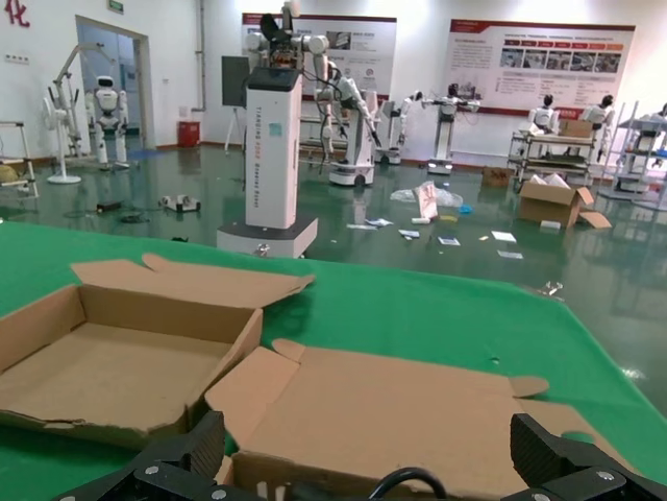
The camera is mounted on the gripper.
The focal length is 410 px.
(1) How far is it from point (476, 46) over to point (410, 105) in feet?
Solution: About 4.1 ft
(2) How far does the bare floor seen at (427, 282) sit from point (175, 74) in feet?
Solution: About 23.1 ft
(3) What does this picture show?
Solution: Two open cardboard boxes sit on a green-covered table in front of a gripper, with several mostly white robots, scattered litter and wall posters in the large room behind.
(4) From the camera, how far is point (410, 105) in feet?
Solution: About 20.6 ft
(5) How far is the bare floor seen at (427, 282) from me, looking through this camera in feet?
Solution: About 2.4 ft
